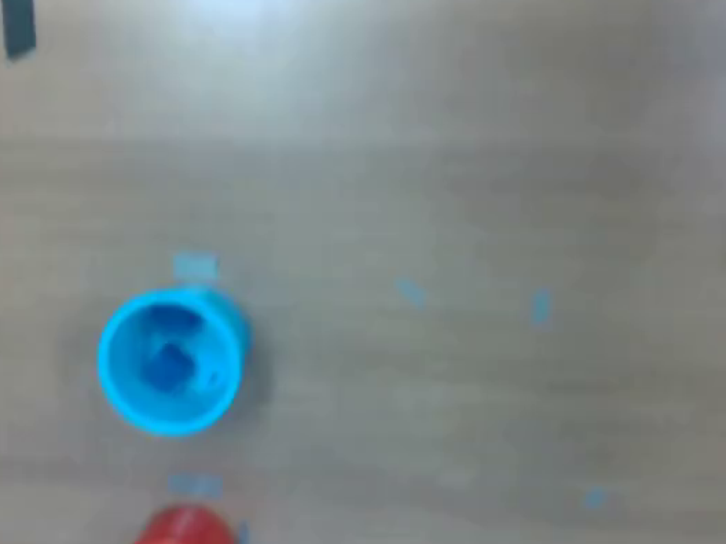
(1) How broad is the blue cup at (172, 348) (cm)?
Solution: 10.0
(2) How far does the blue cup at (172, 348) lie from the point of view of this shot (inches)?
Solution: 24.9
